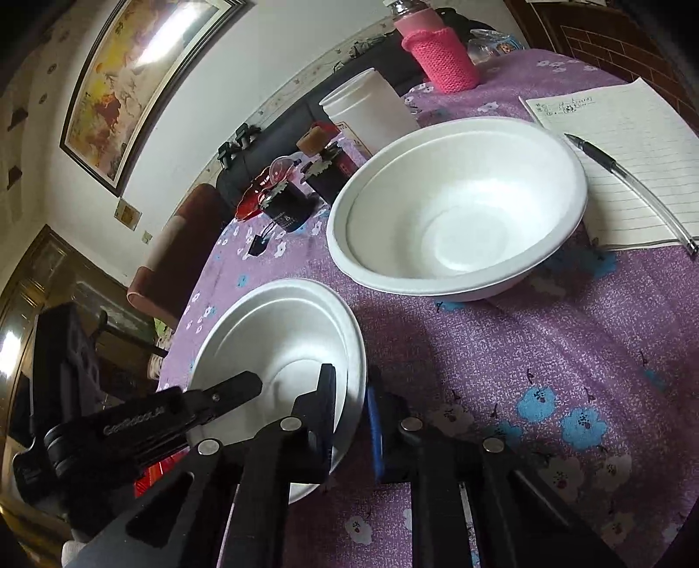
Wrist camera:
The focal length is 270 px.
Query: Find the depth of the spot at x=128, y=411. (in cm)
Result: about 7.4 centimetres
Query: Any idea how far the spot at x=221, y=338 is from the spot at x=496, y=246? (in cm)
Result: about 19.3 centimetres
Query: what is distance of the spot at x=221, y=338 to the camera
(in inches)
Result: about 6.9 inches
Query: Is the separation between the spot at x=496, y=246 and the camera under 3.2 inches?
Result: no
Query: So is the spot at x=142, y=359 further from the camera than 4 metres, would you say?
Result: no
